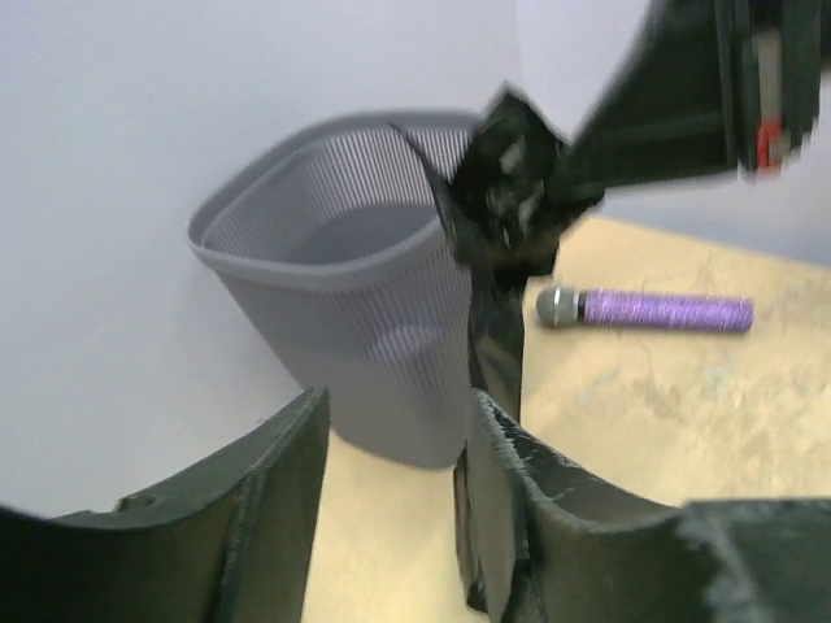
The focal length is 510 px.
Query: 3 cm wide hole, the purple glittery microphone pass or not
Result: No
Query: For this image, determine the depth of the purple glittery microphone.
Result: 62.6 cm
Query: Need depth of the bin from the camera.
Result: 58.2 cm
